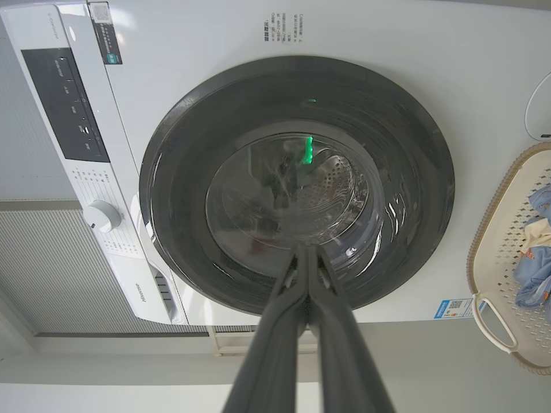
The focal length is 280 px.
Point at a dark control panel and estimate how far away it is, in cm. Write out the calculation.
Pixel: (62, 103)
Endpoints: (45, 49), (89, 161)
Apparent span = sqrt((89 - 45)^2 + (161 - 49)^2) = 120 px
Real span: about 14.6 cm
Depth = focal length * real span / apparent span = 280 * 14.6 / 120 = 34.1 cm
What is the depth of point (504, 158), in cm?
43.0
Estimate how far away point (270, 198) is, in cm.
48.7
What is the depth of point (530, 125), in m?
0.401
